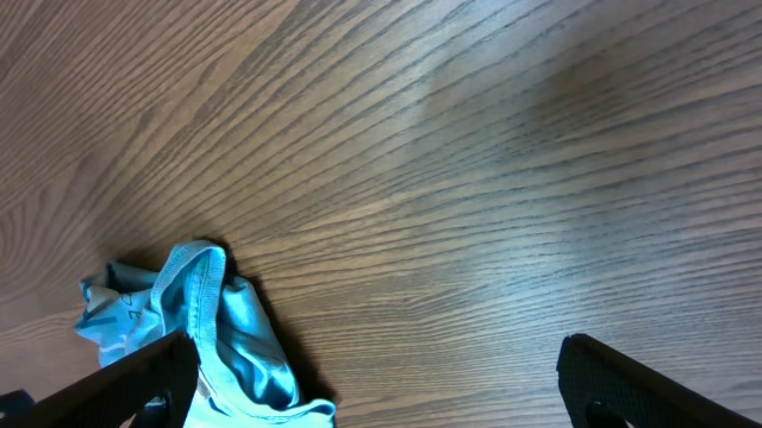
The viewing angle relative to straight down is 33 deg.
